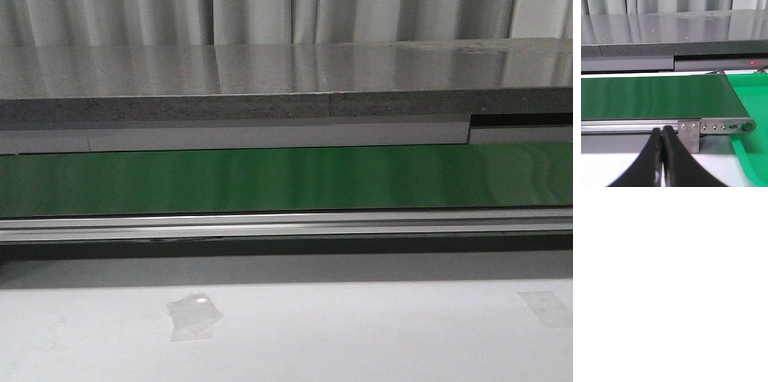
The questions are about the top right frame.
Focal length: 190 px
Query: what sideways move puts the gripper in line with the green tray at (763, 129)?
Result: Should be 18.6 cm right.
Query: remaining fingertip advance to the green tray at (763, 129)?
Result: 21.3 cm.
